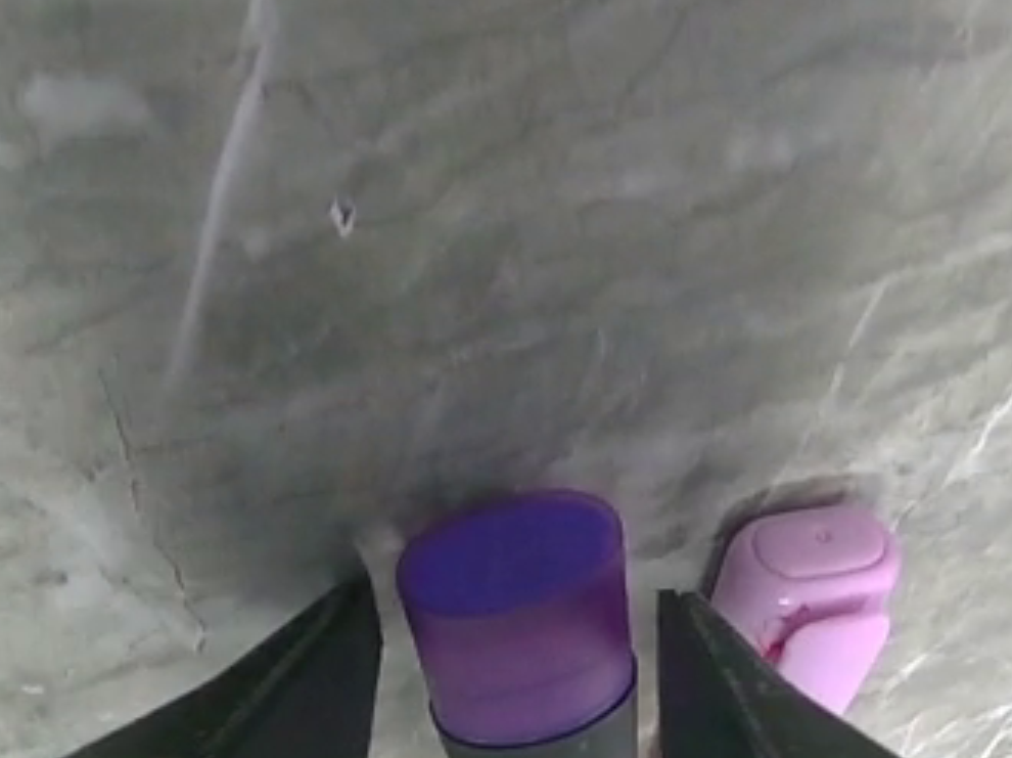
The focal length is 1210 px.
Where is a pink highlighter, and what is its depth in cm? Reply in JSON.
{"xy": [805, 581], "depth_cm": 15.3}
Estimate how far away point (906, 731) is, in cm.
22.9
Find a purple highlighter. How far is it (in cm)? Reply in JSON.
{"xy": [513, 584], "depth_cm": 13.3}
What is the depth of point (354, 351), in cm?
11.9
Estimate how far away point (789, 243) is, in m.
0.124
